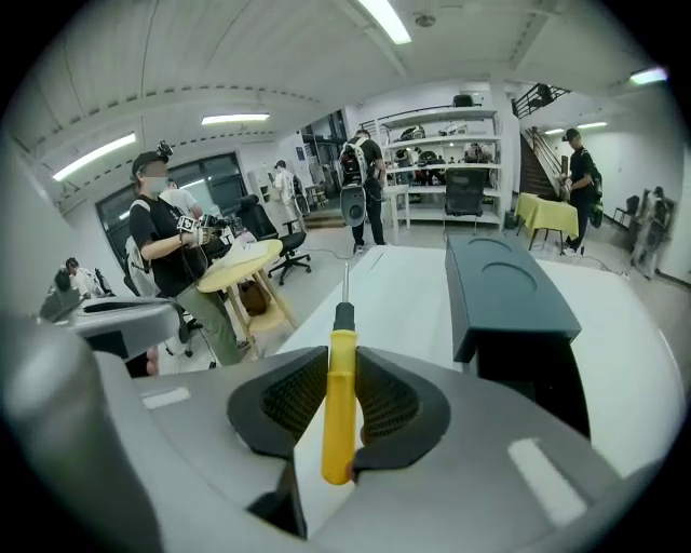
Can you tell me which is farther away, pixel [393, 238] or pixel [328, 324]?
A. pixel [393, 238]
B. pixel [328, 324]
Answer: A.
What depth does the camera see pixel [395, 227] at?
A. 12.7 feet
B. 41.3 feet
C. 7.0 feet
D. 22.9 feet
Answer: C.
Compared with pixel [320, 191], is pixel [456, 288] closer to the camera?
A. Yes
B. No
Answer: A.
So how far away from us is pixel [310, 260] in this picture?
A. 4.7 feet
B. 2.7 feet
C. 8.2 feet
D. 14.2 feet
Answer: C.
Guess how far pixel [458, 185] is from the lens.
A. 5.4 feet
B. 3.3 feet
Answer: A.
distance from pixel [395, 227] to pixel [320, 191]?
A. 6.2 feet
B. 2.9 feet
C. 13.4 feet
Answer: C.
